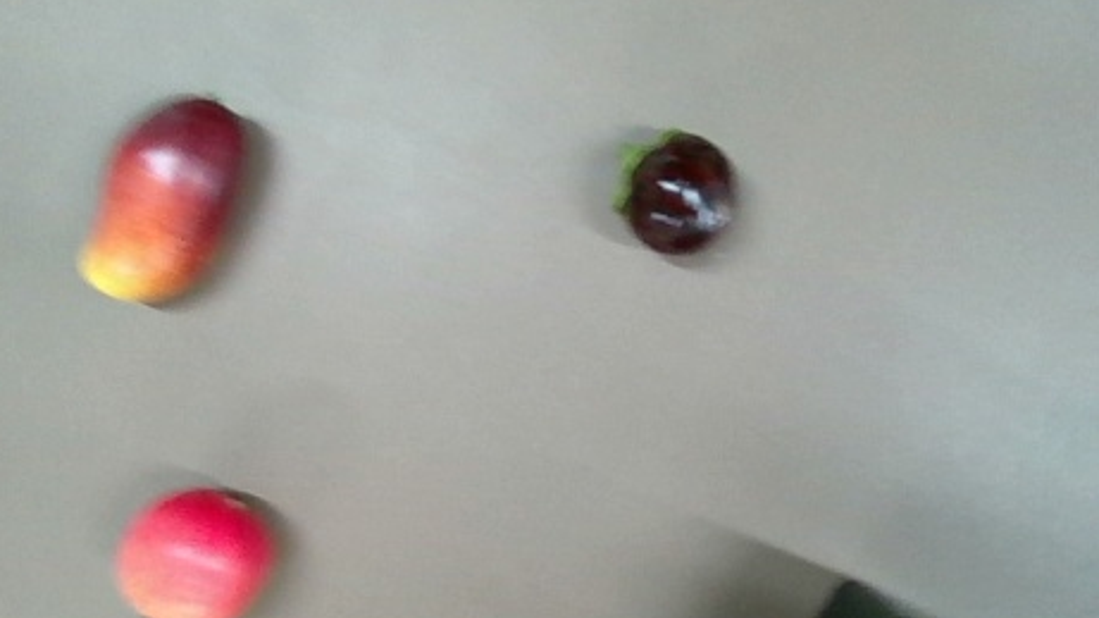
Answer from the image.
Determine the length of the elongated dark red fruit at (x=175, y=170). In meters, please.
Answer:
It measures roughly 0.112 meters.
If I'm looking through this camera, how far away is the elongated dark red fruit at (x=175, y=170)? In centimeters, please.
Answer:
47.6 centimeters.
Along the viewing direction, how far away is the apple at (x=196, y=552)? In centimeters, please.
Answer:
The apple at (x=196, y=552) sits about 48.9 centimeters away.
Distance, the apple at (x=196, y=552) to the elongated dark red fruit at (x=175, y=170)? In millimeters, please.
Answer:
200 millimeters
